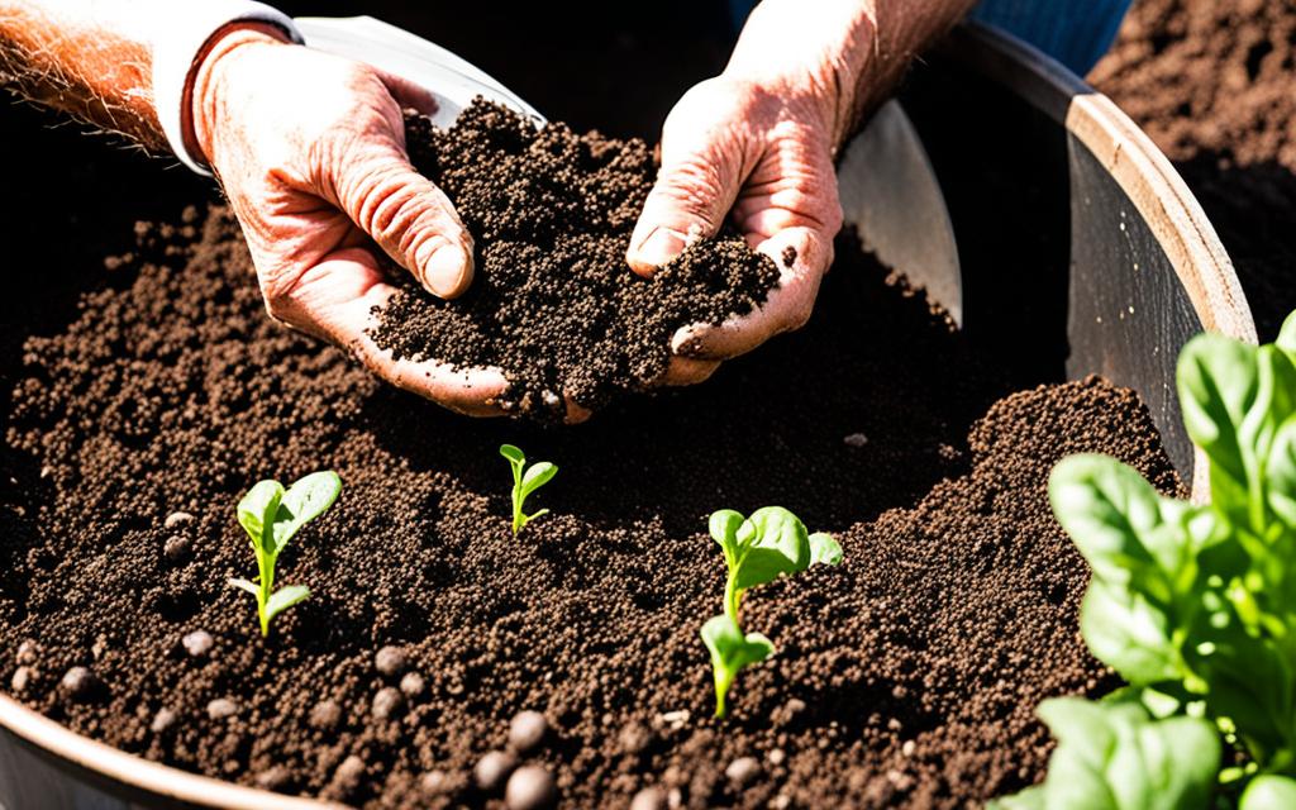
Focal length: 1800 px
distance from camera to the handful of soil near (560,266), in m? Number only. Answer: 0.773
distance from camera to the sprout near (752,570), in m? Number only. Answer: 0.682
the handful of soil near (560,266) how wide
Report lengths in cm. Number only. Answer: 15.7
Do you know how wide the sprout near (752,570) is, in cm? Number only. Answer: 4.9
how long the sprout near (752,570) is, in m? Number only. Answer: 0.081
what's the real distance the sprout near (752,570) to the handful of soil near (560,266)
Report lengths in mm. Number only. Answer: 170
